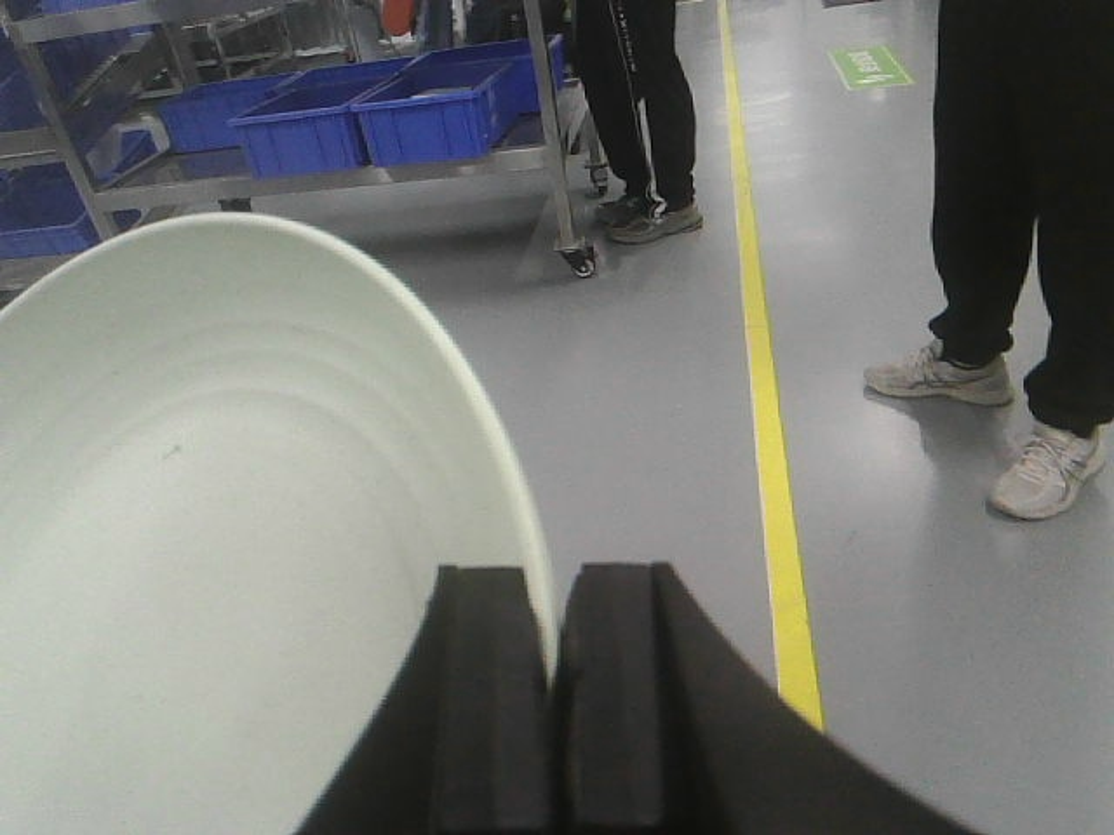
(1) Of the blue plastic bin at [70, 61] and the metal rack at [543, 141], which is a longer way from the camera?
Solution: The blue plastic bin.
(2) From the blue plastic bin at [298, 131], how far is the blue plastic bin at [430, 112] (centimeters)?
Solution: Approximately 37.6 centimeters.
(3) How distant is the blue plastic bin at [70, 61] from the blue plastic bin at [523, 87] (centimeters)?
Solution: Approximately 142.1 centimeters.
